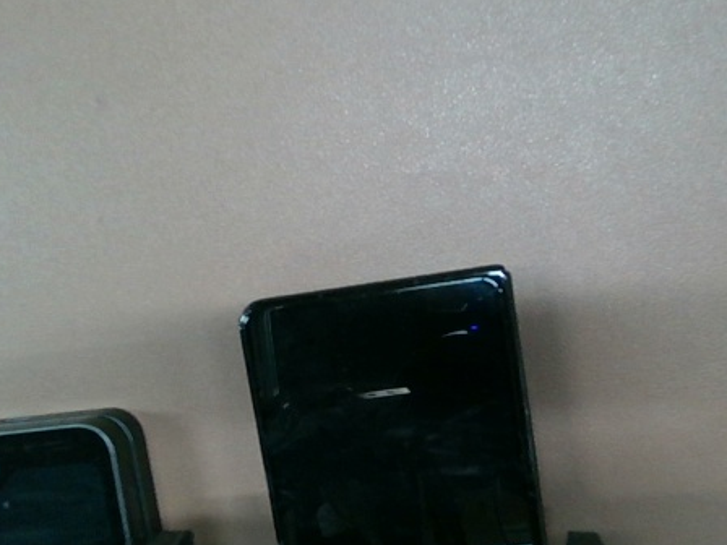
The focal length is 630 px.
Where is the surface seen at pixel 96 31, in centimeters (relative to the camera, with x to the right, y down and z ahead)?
(-7.0, -6.4, 17.7)

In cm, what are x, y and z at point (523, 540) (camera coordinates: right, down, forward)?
(3.9, 6.7, 14.9)

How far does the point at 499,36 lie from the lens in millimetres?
159

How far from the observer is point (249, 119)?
0.171 meters

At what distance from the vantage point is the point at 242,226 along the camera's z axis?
0.570 ft

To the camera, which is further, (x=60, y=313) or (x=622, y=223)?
(x=60, y=313)

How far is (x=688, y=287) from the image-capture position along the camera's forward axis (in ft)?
0.507

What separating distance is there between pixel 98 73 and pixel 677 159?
153mm

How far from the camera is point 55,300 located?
185 millimetres

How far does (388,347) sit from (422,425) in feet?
0.068

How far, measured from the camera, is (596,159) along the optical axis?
157mm

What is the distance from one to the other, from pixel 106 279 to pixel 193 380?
37 millimetres

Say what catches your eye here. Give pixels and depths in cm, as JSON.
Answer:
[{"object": "small squarish black phone", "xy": [12, 521], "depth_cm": 17.6}, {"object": "long black phone", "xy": [391, 464], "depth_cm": 15.3}]

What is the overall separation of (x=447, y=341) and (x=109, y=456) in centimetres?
9.5

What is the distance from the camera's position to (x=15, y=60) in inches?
7.13

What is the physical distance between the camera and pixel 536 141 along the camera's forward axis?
159 mm

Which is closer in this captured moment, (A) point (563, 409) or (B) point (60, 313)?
(A) point (563, 409)
